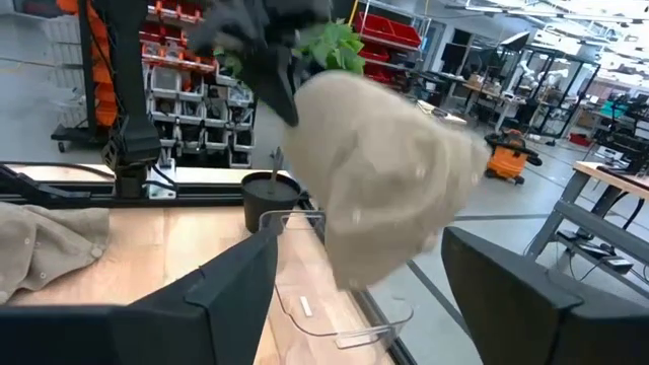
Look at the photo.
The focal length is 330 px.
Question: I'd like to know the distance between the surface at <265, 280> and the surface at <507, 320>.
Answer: 6.0 cm

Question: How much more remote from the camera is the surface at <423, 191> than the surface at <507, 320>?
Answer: 21.1 cm

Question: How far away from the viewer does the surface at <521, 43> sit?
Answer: 490.9 cm

